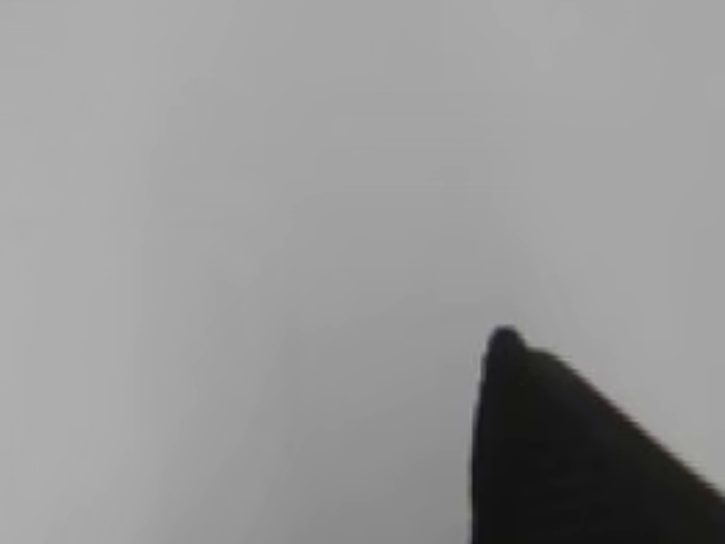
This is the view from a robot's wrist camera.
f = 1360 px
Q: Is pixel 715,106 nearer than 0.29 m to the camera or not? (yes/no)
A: no
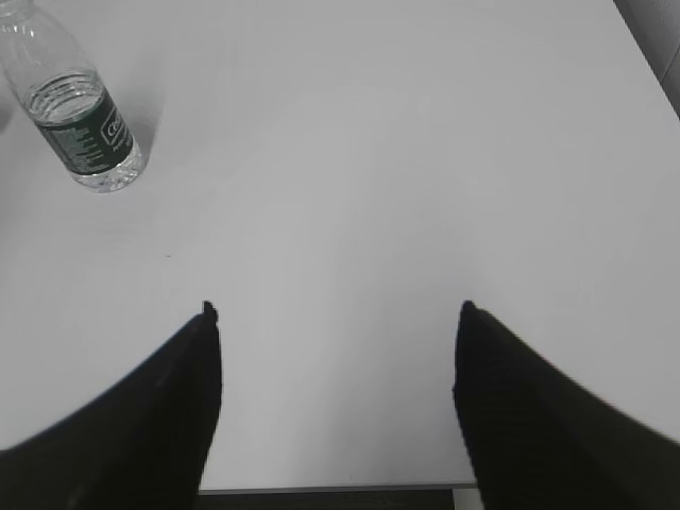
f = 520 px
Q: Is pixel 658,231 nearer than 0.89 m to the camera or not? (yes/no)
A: yes
